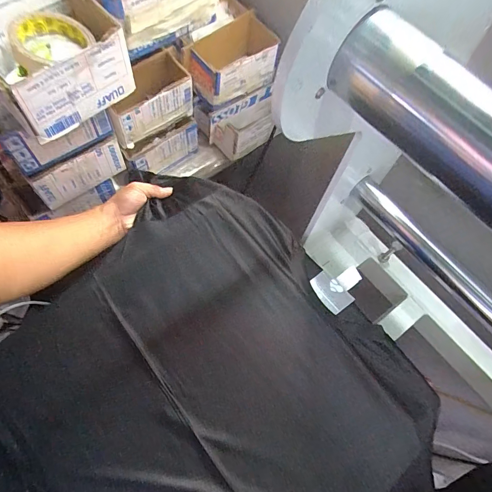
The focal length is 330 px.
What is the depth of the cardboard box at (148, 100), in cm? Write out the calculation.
Endpoints: (111, 119), (190, 75)
Real size ≈ 16.6 cm
Size in the image = √((190 − 111)² + (119 − 75)²) = 90 px
Distance = focal length × real size ÷ size in the image = 330 × 16.6 ÷ 90 = 60.9 cm
